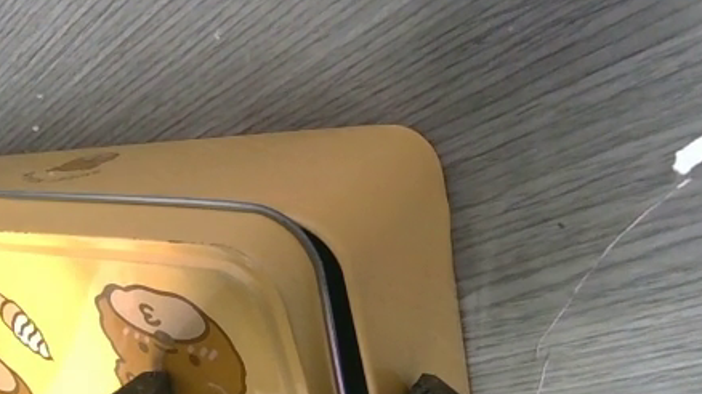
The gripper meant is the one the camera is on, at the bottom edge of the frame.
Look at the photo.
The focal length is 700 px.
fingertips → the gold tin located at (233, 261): 4.2 cm
